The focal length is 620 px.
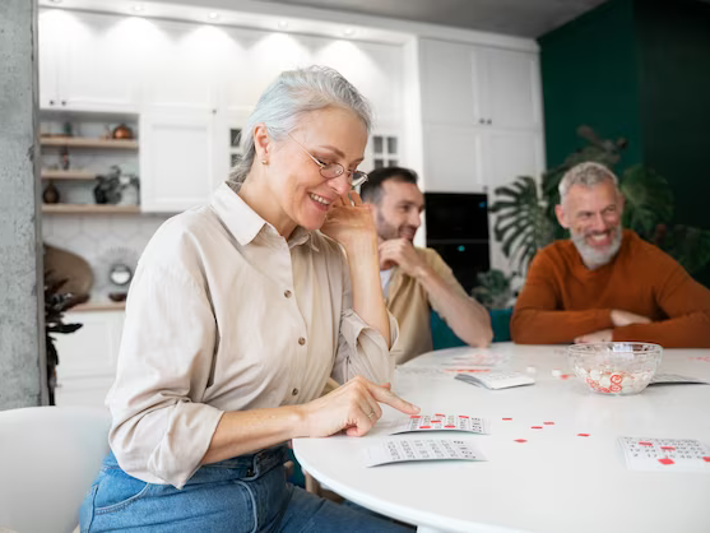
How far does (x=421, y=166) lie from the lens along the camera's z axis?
18.1 feet

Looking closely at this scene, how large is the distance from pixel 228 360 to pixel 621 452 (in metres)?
0.63

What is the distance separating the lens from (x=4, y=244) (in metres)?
1.60

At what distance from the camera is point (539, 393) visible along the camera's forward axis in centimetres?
133

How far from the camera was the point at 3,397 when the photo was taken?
1.61 metres

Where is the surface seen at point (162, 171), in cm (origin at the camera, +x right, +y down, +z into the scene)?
(-151, -75, 486)

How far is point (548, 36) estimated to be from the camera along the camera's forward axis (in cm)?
602

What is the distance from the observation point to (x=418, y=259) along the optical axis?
221 centimetres

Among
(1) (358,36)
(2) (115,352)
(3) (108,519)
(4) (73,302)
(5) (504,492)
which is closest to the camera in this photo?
(5) (504,492)

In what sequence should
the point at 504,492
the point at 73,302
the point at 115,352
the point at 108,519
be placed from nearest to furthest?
the point at 504,492, the point at 108,519, the point at 73,302, the point at 115,352

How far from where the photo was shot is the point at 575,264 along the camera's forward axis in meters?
2.41

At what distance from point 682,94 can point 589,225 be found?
3842 millimetres

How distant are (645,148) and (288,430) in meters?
5.03

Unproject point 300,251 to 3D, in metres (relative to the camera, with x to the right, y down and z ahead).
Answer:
(-0.12, -0.03, 1.34)

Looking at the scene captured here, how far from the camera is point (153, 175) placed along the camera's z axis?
190 inches

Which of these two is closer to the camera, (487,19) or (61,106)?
(61,106)

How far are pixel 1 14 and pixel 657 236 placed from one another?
4070 millimetres

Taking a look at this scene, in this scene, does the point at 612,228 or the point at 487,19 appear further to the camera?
the point at 487,19

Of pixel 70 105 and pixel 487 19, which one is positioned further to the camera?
pixel 487 19

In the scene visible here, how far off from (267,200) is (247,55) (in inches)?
169

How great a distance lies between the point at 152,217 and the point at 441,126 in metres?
2.66

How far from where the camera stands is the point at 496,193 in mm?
5299

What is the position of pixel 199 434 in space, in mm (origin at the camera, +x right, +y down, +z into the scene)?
(-235, 253, 935)
